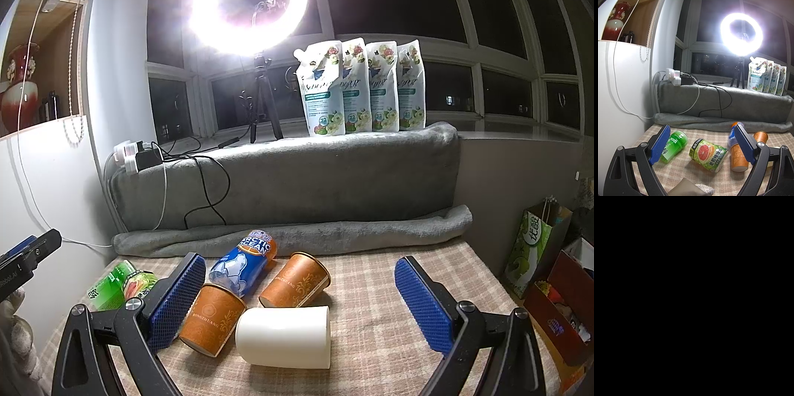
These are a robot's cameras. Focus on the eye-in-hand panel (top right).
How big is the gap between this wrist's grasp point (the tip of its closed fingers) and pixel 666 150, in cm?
17.6

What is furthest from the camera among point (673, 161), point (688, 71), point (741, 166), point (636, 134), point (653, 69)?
point (688, 71)

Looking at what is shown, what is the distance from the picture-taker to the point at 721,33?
39.4cm

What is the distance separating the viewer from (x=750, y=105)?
39.6 centimetres

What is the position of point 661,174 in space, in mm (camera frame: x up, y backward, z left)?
(-215, -182, 104)

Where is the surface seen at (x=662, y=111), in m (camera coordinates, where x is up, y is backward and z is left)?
(-0.073, -0.479, 0.181)

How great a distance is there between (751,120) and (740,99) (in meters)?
0.143

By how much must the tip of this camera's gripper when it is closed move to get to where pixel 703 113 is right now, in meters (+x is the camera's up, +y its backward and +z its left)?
(-0.037, -0.316, -0.029)

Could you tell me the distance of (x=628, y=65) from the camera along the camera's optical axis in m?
0.282

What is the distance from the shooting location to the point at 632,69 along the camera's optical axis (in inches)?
12.24

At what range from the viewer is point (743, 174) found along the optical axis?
18.0 centimetres

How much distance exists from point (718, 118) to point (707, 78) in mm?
783

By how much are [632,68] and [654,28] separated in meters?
0.259

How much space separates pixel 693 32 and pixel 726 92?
99.4 centimetres

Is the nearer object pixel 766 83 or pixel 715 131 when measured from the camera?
pixel 715 131

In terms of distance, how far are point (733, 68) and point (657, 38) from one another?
0.954 meters

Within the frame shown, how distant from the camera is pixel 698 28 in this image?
954 mm

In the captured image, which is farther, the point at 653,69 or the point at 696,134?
the point at 653,69

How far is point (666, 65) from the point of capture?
1.954 feet

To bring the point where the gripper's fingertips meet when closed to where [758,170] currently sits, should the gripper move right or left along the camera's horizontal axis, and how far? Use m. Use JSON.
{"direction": "right", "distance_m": 0.031}

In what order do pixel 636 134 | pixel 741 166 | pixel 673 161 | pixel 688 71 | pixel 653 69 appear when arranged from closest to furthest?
1. pixel 741 166
2. pixel 673 161
3. pixel 636 134
4. pixel 653 69
5. pixel 688 71

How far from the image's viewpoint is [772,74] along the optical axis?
1.475ft

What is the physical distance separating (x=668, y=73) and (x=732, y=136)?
37.8 cm

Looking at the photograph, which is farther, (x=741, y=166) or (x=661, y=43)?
(x=661, y=43)

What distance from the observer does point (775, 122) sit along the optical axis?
39.3cm

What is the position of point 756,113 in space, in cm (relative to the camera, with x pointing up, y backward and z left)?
(-8.0, -40.0, -31.0)

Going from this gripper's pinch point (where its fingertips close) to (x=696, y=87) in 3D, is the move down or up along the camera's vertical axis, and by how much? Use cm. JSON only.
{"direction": "up", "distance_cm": 8.5}
